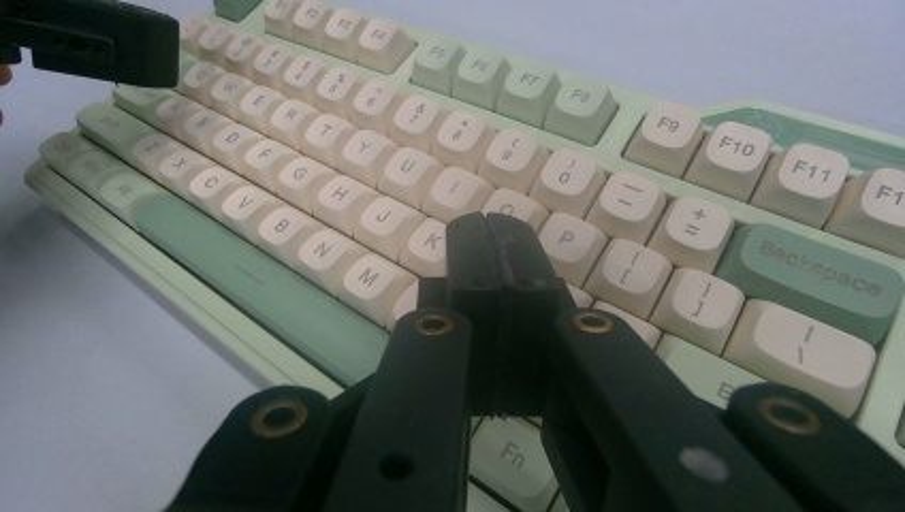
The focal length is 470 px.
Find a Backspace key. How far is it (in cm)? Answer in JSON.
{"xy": [816, 272], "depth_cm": 11.0}
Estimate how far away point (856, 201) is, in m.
0.115
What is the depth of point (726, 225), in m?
0.119
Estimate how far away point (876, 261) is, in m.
0.115
